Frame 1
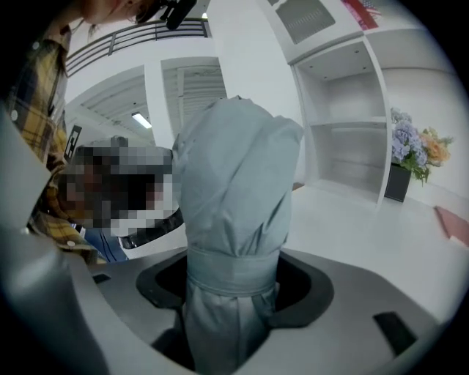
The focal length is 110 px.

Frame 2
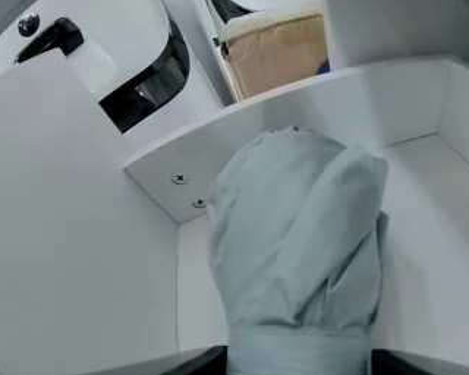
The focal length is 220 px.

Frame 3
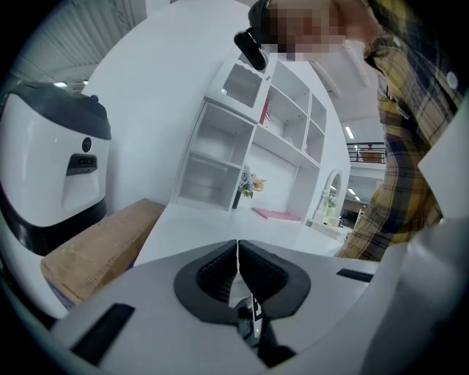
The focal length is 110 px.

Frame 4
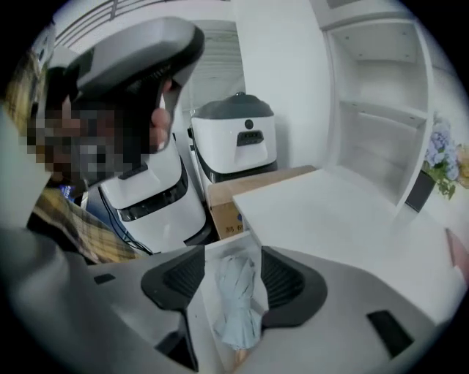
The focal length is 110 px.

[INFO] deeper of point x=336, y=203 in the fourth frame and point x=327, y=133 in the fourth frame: point x=327, y=133 in the fourth frame
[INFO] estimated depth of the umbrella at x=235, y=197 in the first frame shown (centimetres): 5.9
